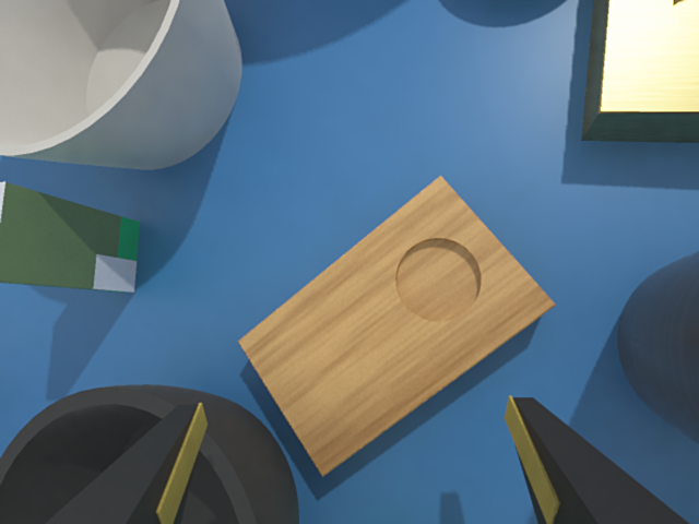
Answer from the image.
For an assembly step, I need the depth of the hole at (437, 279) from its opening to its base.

0.3 cm

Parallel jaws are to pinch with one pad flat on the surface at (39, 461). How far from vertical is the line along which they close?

83°

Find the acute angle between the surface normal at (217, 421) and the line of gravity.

84°

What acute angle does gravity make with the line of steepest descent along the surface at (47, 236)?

0°

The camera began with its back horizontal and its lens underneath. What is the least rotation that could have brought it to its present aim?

17°

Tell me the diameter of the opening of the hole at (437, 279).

2.7 cm

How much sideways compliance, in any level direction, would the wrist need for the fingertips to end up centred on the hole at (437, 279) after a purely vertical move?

3.8 cm

